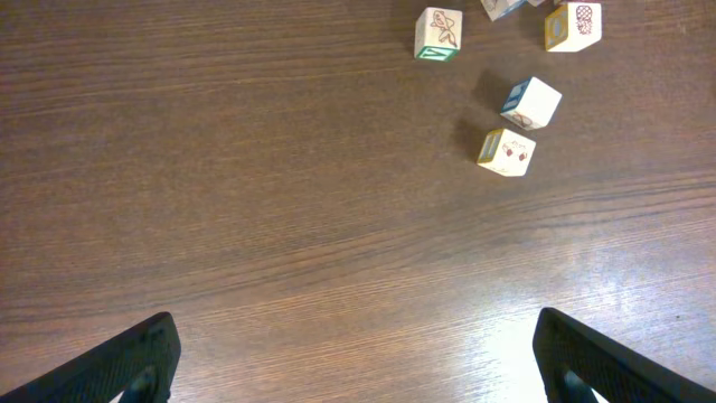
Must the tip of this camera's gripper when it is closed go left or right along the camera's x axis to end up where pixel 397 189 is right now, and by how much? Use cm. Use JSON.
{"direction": "right", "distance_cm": 3.4}

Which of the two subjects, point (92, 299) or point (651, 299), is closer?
point (92, 299)

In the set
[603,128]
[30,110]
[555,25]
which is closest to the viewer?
[30,110]

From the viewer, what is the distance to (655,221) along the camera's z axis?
34.9cm

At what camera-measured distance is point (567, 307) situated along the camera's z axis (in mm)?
340

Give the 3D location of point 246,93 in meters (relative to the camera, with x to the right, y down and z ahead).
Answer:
(-0.092, -0.089, 0.296)

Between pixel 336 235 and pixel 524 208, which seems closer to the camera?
pixel 336 235

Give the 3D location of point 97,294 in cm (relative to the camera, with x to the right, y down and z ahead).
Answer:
(-20.7, 7.4, 28.6)

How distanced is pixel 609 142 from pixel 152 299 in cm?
42.7

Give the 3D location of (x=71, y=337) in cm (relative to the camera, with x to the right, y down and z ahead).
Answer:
(-22.8, 10.7, 28.4)

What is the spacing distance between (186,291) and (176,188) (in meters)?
0.084

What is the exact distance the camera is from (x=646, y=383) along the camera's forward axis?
0.062 meters

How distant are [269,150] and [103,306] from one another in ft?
0.592

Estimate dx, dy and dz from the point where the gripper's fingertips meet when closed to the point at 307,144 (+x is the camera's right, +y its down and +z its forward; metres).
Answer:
(-0.042, -0.081, 0.208)

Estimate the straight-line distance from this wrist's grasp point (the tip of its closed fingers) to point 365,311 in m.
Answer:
0.228

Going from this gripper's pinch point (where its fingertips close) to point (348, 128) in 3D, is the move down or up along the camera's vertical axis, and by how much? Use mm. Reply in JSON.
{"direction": "up", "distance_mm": 96}

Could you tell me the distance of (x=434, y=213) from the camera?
31.9cm

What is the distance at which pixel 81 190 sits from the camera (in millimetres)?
282

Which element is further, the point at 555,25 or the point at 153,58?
the point at 555,25

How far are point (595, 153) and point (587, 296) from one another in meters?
0.135

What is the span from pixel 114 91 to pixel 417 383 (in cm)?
35.2

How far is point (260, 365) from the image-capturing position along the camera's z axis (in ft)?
0.998

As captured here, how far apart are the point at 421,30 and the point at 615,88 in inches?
7.86

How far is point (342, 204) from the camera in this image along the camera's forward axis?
1.012 ft

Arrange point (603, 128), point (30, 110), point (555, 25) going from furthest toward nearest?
point (603, 128), point (555, 25), point (30, 110)

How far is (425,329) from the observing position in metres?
0.322

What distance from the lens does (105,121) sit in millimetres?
283
